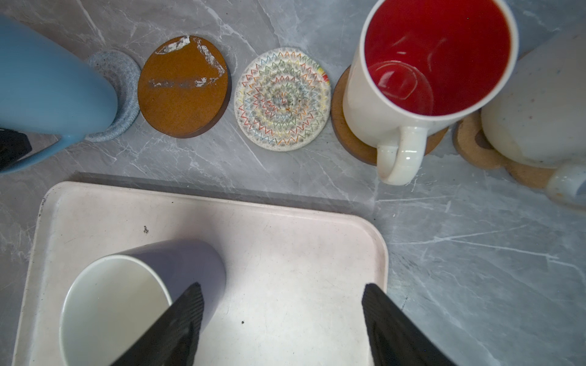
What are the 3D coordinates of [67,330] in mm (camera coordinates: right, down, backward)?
(-148, 98, -139)

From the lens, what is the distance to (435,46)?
15.9 cm

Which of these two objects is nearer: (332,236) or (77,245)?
(332,236)

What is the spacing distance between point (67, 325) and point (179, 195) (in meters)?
0.114

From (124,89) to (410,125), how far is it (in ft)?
0.991

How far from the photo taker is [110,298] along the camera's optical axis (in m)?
0.163

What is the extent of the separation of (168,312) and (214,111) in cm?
18.9

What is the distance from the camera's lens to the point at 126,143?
0.246 meters

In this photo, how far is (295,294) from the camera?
0.201m

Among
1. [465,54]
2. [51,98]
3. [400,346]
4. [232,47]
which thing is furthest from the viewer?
[232,47]

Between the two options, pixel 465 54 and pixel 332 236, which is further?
pixel 332 236

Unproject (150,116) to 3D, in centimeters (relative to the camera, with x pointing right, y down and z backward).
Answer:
(-15.3, -6.3, -23.2)

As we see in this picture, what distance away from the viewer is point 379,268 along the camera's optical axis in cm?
18.8

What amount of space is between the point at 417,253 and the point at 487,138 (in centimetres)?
11.4

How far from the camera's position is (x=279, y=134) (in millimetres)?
214

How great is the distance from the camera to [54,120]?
196 mm

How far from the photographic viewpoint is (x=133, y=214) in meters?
0.233

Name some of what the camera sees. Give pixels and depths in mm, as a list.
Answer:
- grey crocheted coaster [127,79]: 247 mm
- paw-shaped coaster [475,152]: 189 mm
- brown disc [345,127]: 201 mm
